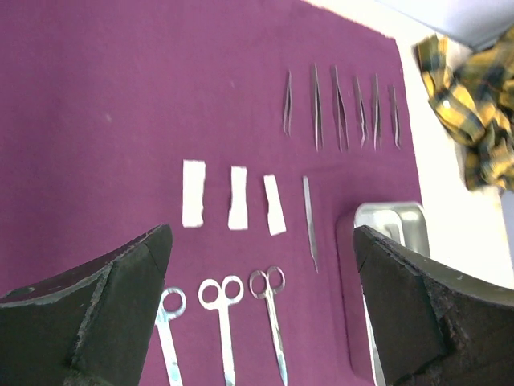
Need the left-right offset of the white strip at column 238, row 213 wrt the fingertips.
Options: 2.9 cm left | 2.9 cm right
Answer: 2.9 cm left
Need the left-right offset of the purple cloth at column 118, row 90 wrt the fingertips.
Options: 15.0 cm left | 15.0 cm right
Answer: 15.0 cm left
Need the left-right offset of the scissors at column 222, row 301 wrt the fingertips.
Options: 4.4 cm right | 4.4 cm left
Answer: 4.4 cm left
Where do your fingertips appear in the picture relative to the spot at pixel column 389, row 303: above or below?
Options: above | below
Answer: above
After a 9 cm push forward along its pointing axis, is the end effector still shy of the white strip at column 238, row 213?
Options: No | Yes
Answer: Yes
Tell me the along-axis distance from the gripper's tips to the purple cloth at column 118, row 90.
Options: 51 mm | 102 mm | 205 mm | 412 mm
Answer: 205 mm
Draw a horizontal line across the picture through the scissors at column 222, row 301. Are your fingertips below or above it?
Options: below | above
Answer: above
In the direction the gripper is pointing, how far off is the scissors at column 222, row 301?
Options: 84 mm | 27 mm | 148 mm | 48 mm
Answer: 48 mm
